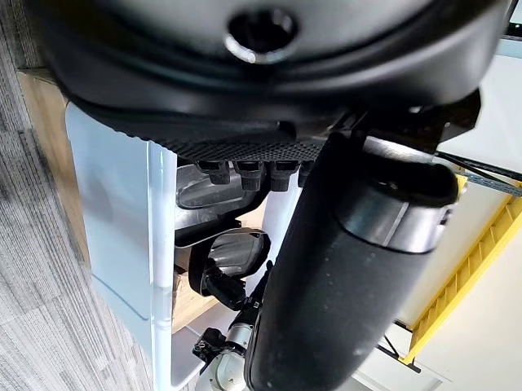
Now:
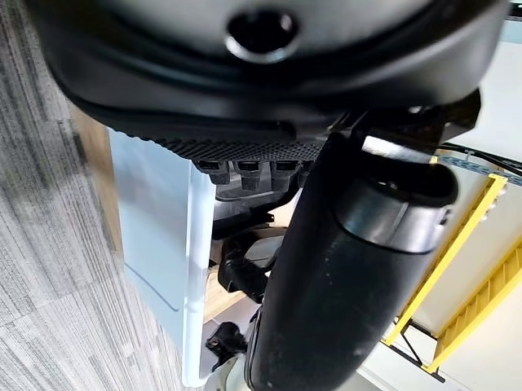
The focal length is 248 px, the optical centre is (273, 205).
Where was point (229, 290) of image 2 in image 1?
[203, 294]
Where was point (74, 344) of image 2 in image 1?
[43, 359]
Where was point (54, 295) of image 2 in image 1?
[19, 310]
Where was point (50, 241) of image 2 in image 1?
[12, 254]
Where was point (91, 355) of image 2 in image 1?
[62, 370]
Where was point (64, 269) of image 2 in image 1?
[28, 282]
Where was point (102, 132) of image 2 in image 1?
[64, 142]
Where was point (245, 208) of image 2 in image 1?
[213, 214]
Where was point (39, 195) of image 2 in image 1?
[0, 207]
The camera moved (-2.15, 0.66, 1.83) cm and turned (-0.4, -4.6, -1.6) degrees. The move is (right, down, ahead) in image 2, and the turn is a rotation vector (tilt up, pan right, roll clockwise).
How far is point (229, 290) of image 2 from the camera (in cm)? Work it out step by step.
Same point in image 1: (203, 294)
Lens distortion: small
Corrected for the turn = (203, 294) rotated by (0.4, 4.6, 1.6) degrees = (222, 289)
Shift in x = 222 - 229 = -7 px, too small to triangulate
Depth by eye ≈ 46.4 cm
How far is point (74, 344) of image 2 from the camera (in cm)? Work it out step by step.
Same point in image 1: (43, 359)
Lens distortion: small
Corrected for the turn = (43, 359) rotated by (0.4, 4.6, 1.6) degrees = (75, 341)
Shift in y = 341 - 344 = -3 px, too small to triangulate
Depth by eye ≈ 74.0 cm
